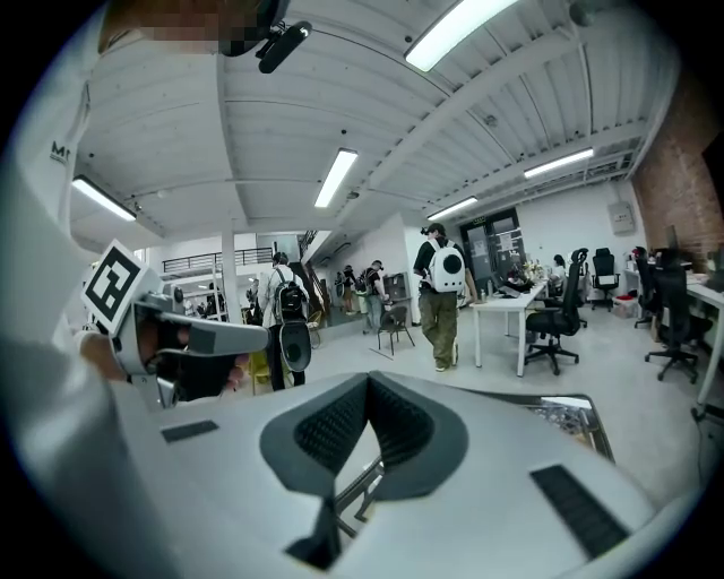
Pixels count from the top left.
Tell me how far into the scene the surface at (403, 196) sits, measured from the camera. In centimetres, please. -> 320.6 centimetres
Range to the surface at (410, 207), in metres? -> 3.824 metres
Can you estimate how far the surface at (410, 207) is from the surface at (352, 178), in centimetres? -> 187.6 centimetres
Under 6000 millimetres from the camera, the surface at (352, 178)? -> yes
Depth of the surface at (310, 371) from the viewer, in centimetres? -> 226.7 centimetres
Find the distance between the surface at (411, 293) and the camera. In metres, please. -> 3.809 metres
